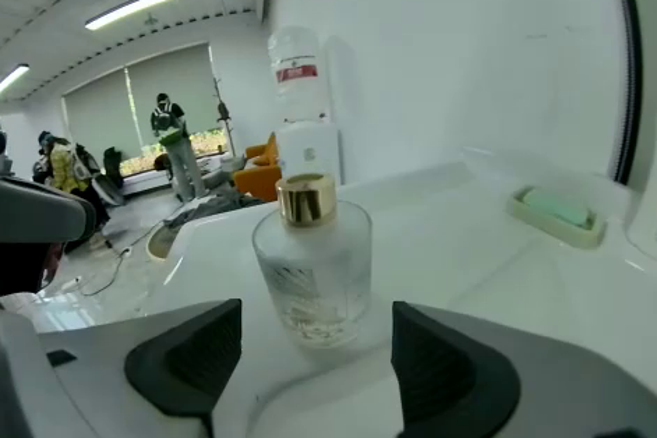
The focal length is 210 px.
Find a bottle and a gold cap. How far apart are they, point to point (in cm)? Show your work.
Bottle: at (314, 246), depth ~ 10.4 cm
Gold cap: at (307, 198), depth ~ 10.8 cm
Gap across the image ~ 2.4 cm
Depth gap = 10.8 - 10.4 = 0.4 cm
Total distance = sqrt(gap across the image**2 + depth gap**2) = sqrt(2.4**2 + 0.4**2) = 2.4 cm
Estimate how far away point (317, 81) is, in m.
0.991
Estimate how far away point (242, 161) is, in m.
3.107
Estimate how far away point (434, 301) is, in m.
0.154
